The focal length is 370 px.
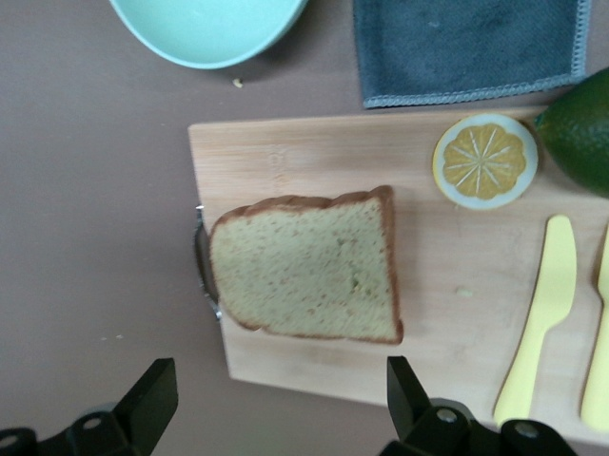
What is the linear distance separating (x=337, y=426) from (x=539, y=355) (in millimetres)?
189

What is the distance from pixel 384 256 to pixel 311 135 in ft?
0.316

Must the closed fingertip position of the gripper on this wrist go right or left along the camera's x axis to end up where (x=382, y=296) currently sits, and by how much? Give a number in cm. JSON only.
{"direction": "right", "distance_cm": 6.4}

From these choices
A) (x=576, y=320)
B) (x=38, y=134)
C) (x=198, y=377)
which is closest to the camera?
(x=576, y=320)

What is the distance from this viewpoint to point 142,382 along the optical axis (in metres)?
0.127

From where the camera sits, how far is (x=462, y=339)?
10.66 inches

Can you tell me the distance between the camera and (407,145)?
0.235 metres

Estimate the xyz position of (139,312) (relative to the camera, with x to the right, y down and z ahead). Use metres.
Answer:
(-0.171, 0.084, 0.374)

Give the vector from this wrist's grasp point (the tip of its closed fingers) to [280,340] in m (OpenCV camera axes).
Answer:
(-0.012, 0.038, 0.158)

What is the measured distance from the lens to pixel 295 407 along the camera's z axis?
13.92 inches

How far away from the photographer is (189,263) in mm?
333

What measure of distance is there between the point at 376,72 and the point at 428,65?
0.104 ft

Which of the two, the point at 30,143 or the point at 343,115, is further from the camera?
the point at 30,143

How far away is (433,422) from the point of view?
0.332 ft

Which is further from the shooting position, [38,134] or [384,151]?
[38,134]

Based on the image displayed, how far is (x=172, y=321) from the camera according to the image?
364 millimetres

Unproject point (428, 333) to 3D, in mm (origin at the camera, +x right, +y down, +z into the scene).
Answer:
(92, 79, 278)

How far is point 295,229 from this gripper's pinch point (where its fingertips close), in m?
0.113

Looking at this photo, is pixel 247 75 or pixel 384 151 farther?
pixel 247 75

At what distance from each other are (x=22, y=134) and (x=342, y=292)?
0.326m

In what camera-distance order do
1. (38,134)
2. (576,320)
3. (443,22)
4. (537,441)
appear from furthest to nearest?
1. (38,134)
2. (576,320)
3. (443,22)
4. (537,441)

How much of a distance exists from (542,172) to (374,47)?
0.127 meters

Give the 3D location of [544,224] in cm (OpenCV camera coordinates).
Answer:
(14.9, -0.3, 22.8)

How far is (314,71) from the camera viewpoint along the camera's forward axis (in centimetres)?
24.7

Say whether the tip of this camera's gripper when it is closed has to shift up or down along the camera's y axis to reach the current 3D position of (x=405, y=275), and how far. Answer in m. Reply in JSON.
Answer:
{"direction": "up", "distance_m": 0.027}

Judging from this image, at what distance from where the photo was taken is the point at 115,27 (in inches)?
10.86

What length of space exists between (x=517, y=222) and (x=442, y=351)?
11.2 centimetres
